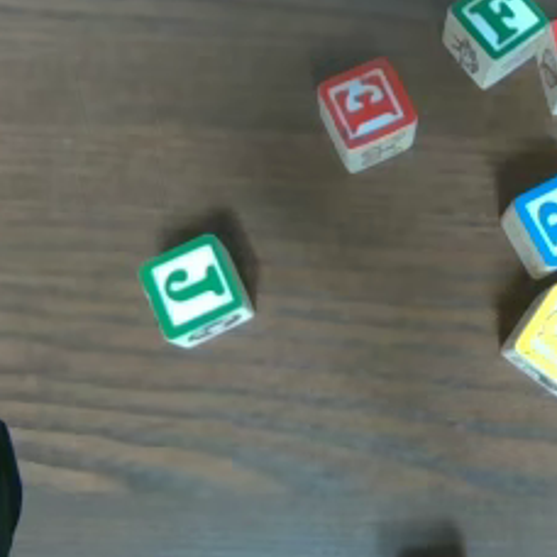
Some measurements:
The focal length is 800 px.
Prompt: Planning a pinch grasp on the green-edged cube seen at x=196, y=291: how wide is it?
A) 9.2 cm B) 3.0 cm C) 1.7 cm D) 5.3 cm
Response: B)

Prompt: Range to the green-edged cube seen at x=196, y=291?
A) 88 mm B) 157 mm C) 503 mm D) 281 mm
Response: D)

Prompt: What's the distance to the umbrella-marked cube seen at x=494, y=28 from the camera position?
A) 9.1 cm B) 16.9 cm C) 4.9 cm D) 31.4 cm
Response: D)

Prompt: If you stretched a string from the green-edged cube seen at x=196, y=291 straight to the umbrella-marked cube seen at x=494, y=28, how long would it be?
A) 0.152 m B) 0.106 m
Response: A)

